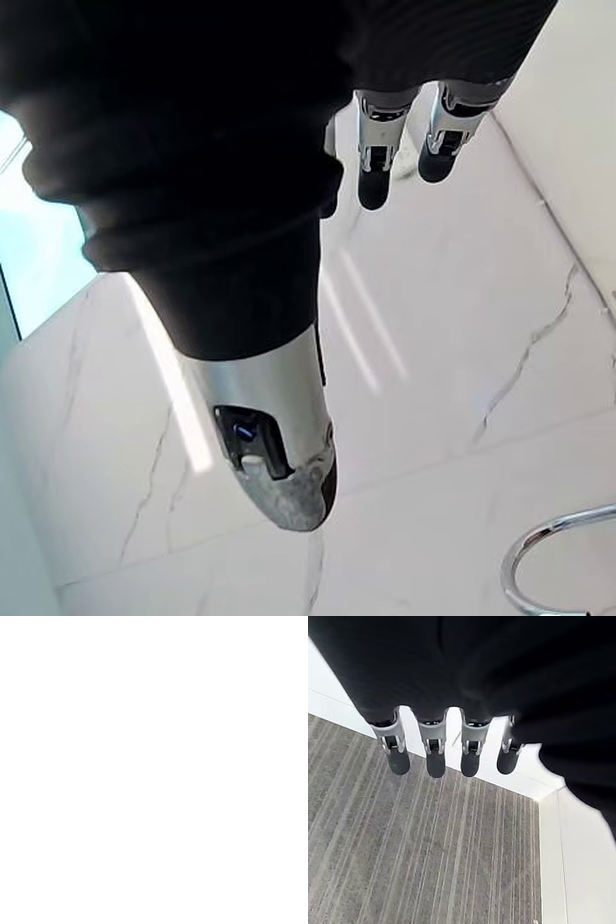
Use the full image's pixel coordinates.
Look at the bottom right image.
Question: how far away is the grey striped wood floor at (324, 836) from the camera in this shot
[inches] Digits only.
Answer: 21.3

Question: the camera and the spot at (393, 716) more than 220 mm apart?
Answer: no

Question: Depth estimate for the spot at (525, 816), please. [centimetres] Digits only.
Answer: 78.1

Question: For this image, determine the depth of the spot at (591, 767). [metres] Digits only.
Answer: 0.065

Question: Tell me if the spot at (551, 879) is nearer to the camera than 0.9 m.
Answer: yes

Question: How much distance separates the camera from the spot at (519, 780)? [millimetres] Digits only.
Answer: 772

